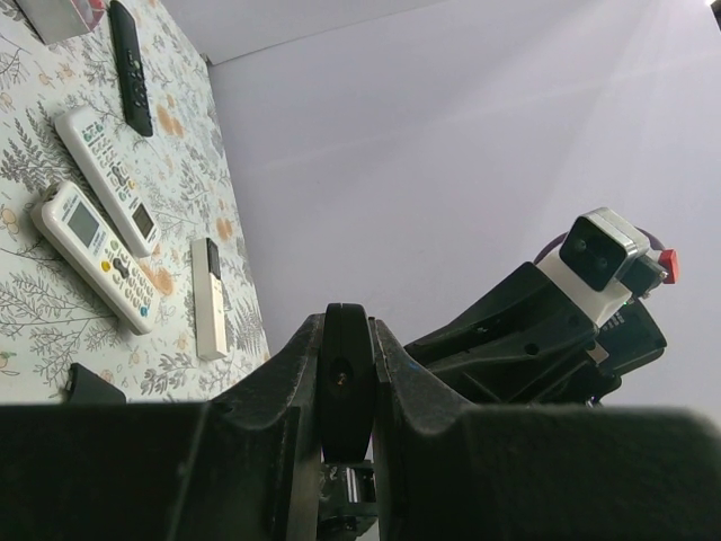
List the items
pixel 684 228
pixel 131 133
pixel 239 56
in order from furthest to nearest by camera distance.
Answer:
pixel 239 56 > pixel 684 228 > pixel 131 133

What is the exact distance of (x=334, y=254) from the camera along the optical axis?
83.6cm

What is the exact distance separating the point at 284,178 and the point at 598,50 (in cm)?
65.4

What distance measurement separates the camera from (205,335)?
505mm

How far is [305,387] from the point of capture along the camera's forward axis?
0.285 feet

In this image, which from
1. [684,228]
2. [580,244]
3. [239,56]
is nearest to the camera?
[580,244]

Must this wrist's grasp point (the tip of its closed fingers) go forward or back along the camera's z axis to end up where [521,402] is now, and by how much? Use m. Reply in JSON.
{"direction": "forward", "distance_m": 0.133}

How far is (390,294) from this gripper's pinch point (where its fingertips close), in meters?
0.674

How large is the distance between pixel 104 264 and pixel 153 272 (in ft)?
0.398

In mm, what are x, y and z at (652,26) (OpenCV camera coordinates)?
(577, -475, 836)

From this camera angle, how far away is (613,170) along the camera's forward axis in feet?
2.651

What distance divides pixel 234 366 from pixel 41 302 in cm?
33.5

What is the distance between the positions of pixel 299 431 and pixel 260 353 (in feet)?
2.247

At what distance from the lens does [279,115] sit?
0.877 metres

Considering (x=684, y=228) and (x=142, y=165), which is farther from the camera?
(x=684, y=228)

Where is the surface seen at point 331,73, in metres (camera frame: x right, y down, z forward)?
(-0.040, -0.400, 0.878)

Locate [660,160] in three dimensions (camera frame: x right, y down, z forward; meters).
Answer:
(0.568, -0.210, 0.803)

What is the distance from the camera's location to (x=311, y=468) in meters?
0.088

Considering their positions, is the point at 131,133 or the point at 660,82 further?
the point at 660,82

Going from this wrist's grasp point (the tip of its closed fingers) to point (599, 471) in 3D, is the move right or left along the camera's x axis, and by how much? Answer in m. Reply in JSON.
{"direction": "right", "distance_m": 0.019}

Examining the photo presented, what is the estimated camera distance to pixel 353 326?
107 mm

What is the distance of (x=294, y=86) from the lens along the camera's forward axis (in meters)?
0.882

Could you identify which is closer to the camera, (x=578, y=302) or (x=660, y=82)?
(x=578, y=302)

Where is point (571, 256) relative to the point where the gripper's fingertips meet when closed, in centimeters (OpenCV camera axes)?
(14.7, -3.0, 14.2)

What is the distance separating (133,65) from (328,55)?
1.605 feet

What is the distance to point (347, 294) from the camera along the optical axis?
826 millimetres
